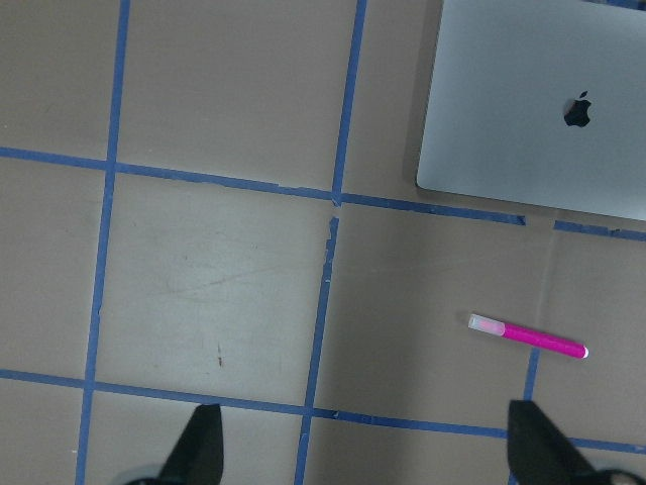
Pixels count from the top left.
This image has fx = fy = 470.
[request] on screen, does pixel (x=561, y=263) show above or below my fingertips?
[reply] In the camera image, pixel (x=561, y=263) is above the fingertips.
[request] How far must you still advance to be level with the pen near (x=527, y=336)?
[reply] 34 cm in the pointing direction.
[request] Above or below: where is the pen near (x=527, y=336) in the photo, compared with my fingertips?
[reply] The pen near (x=527, y=336) appears above the fingertips in the photo.
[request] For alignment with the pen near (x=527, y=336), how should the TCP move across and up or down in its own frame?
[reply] Shift 20 cm right and 8 cm down.
